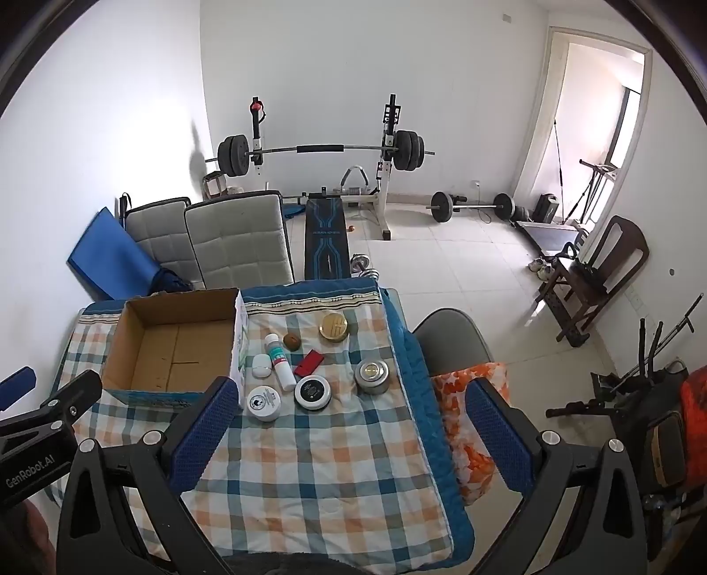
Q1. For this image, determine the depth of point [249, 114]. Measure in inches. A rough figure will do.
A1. I'd say 69in.

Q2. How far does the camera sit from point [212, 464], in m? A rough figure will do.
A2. Looks like 0.42m.

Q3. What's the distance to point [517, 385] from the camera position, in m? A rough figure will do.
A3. About 1.33m.

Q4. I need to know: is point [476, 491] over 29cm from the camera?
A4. yes

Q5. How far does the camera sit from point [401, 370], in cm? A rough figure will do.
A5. Estimated at 57cm.

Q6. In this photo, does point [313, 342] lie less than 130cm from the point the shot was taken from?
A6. yes

